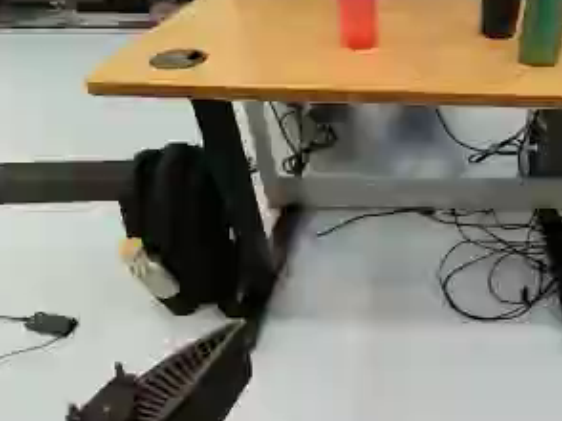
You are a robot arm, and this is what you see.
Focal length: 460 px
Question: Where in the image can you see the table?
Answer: (257, 44)

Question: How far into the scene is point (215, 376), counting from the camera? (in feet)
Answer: 0.5ft.

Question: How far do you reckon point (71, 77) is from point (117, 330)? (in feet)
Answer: 6.3ft.

